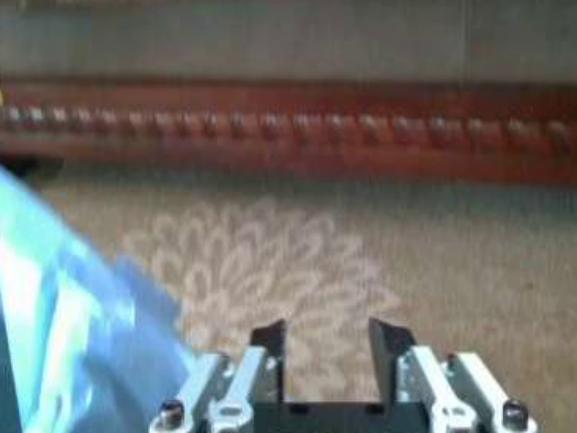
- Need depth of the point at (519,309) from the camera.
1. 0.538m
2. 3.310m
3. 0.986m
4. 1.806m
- 1
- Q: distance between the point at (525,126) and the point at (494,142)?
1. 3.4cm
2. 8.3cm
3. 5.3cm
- 1
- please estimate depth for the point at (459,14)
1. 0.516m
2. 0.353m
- 1
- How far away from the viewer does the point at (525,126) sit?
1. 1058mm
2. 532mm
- 2
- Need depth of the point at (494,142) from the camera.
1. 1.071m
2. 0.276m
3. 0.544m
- 3
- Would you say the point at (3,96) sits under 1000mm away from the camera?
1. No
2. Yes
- 2
